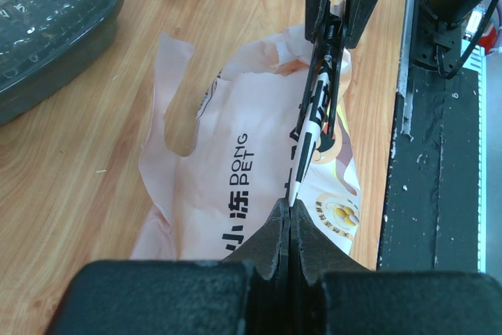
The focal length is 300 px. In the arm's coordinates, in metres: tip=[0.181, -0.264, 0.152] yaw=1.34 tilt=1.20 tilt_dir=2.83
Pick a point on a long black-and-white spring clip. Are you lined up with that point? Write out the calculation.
Long black-and-white spring clip: at (309, 132)
Spot straight below the gripper: (258, 233)
Error right in the picture ≈ 0.006 m
Error up in the picture ≈ 0.032 m
Picture right, in the arm's axes = (cos(yaw), sin(yaw)) = (cos(1.34), sin(1.34)) = (0.229, 0.973)
Picture up, in the arm's axes = (-sin(yaw), cos(yaw)) = (-0.973, 0.229)
Move = error right × picture right + error up × picture up = 0.006 × (0.229, 0.973) + 0.032 × (-0.973, 0.229) = (-0.030, 0.013) m
Target = tip + move = (0.181, -0.264) + (-0.030, 0.013) = (0.151, -0.251) m
Length of the move = √((-0.030)² + 0.013²) = 0.033 m
Lined up (within 0.02 m)? 0.033 ≥ 0.02, so no
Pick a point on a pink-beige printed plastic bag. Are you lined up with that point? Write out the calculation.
Pink-beige printed plastic bag: at (229, 146)
Spot straight below the gripper: (258, 233)
Error right in the picture ≈ -0.031 m
Error up in the picture ≈ 0.038 m
Picture right, in the arm's axes = (cos(yaw), sin(yaw)) = (cos(1.34), sin(1.34)) = (0.229, 0.973)
Picture up, in the arm's axes = (-sin(yaw), cos(yaw)) = (-0.973, 0.229)
Move = error right × picture right + error up × picture up = -0.031 × (0.229, 0.973) + 0.038 × (-0.973, 0.229) = (-0.044, -0.021) m
Target = tip + move = (0.181, -0.264) + (-0.044, -0.021) = (0.137, -0.285) m
Length of the move = √((-0.044)² + (-0.021)²) = 0.049 m
Lined up (within 0.02 m)? 0.049 ≥ 0.02, so no
